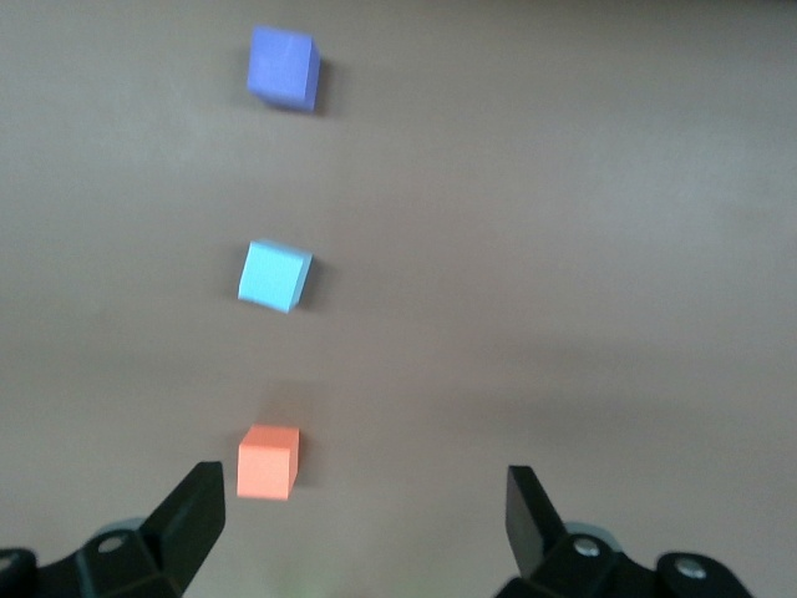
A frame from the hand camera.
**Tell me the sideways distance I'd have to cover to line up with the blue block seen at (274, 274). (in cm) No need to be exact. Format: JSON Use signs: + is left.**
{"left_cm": 12}

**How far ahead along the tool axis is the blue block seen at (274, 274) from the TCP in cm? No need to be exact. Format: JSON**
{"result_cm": 37}

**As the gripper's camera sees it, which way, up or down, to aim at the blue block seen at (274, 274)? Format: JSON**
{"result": "up"}

